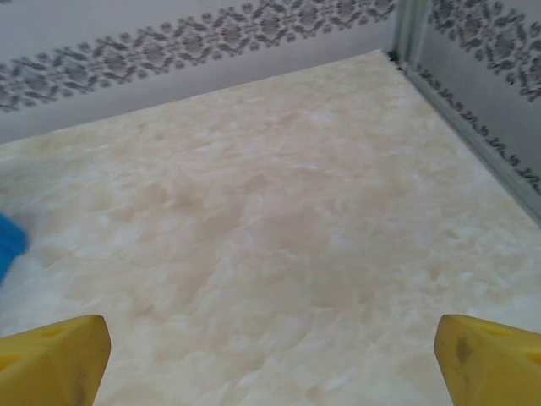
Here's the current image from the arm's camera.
**Question:** how far sideways is the blue bin at (13, 241) from the tool tip
A. right: 28.5 cm B. left: 28.5 cm
**Answer:** B

**Question:** Tell me how far into the scene the blue bin at (13, 241) sits, measured from the camera.
A. 36.6 cm B. 17.9 cm C. 74.6 cm
**Answer:** A

